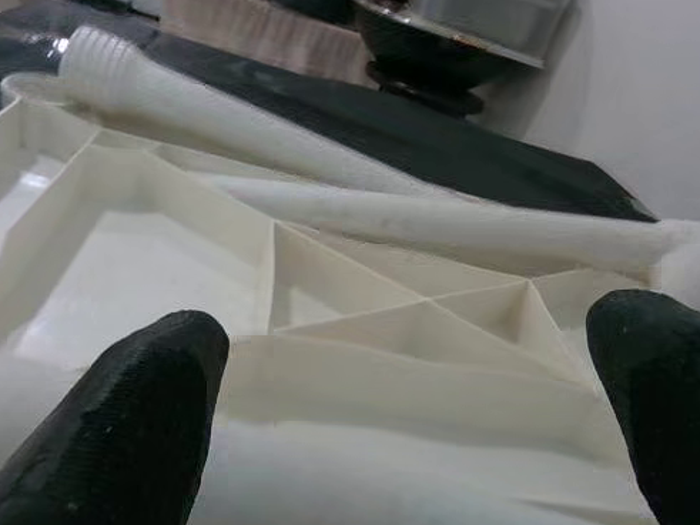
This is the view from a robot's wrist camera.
Input: Range to point (111, 197)?
Output: around 30.8 cm
Input: Point (89, 64) — depth?
Output: around 34.2 cm
Input: Point (89, 64) from point (225, 22), distance?
Output: around 99.1 cm
Input: Let me know the depth of point (421, 19).
Output: around 103.4 cm
